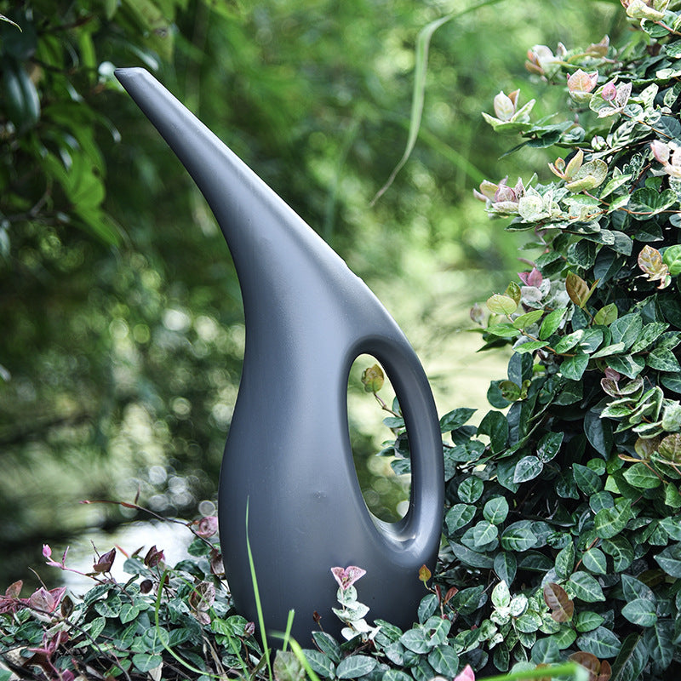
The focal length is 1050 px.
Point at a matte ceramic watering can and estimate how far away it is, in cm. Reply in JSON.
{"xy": [303, 404], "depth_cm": 64.9}
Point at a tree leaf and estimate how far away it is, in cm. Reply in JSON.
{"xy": [558, 602], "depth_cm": 59.9}
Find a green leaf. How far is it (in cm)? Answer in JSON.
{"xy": [598, 432], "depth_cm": 64.7}
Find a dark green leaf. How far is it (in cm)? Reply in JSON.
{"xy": [471, 557], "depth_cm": 66.6}
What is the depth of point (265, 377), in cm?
65.8
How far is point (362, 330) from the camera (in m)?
0.662
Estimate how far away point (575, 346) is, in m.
0.639
